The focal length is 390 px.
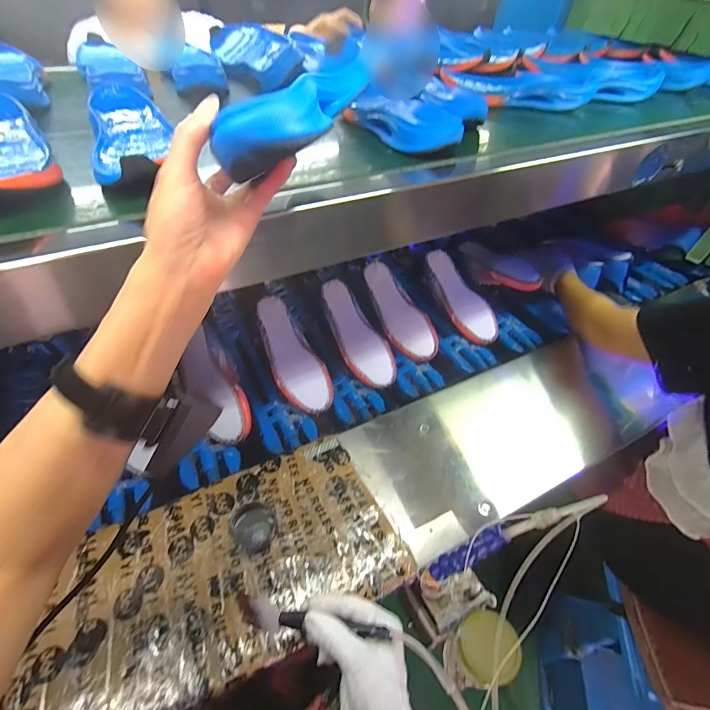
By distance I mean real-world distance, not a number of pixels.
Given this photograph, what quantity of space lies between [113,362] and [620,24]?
153.5cm

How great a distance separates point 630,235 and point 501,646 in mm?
1184

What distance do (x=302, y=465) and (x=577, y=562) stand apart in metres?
0.686

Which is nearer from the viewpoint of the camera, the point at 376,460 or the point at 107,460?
the point at 107,460

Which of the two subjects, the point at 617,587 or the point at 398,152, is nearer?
the point at 398,152

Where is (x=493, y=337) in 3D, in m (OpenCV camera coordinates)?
(0.302, -0.038, 0.848)

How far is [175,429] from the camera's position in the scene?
29.7cm

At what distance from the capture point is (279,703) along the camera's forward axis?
1.745ft

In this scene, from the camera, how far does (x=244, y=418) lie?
0.662 meters

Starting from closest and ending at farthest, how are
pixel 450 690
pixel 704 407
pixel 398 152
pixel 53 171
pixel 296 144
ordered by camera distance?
pixel 296 144 → pixel 450 690 → pixel 53 171 → pixel 398 152 → pixel 704 407

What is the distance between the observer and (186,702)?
16.40 inches

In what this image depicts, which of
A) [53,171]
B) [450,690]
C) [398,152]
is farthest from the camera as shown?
[398,152]

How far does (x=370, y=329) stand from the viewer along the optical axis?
78.3 cm

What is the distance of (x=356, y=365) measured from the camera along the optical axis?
74.9 centimetres

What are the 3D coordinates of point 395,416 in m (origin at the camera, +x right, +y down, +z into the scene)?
(0.070, 0.108, 0.677)

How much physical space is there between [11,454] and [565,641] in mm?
1077

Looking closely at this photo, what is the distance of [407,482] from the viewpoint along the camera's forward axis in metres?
0.604

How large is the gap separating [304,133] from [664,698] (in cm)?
96.8

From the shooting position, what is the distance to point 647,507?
0.669 metres

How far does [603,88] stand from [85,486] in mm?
986

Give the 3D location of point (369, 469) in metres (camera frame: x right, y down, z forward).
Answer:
(0.023, 0.181, 0.611)

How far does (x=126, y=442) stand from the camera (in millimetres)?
284

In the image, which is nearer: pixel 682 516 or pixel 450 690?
pixel 450 690
